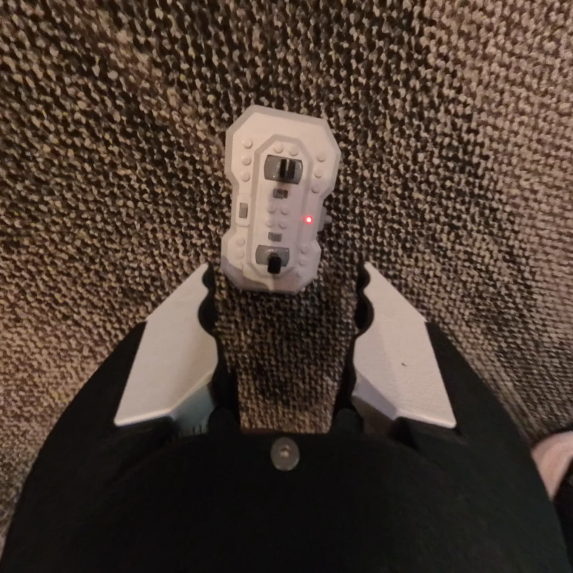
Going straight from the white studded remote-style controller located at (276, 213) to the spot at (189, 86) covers 92 mm.
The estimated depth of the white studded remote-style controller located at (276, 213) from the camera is 147 mm.
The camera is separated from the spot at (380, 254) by 200 mm.
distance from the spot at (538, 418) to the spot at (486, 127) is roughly 374 mm
